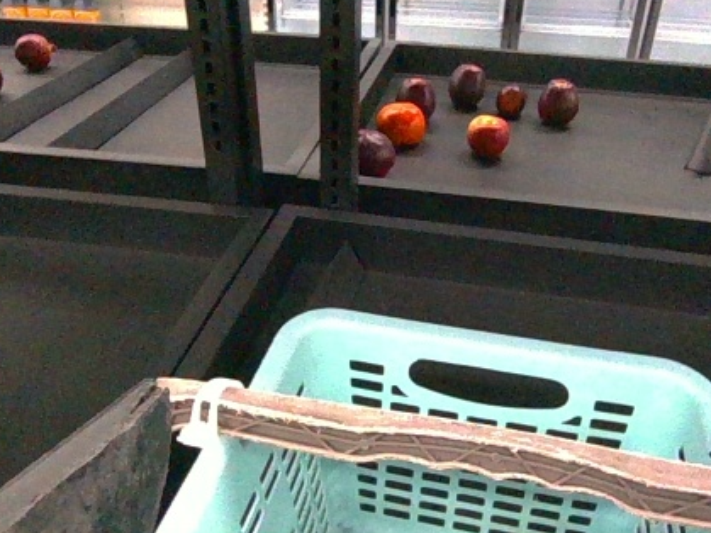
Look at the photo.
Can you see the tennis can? no
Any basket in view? yes
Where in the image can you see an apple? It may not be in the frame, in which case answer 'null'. <487, 134>
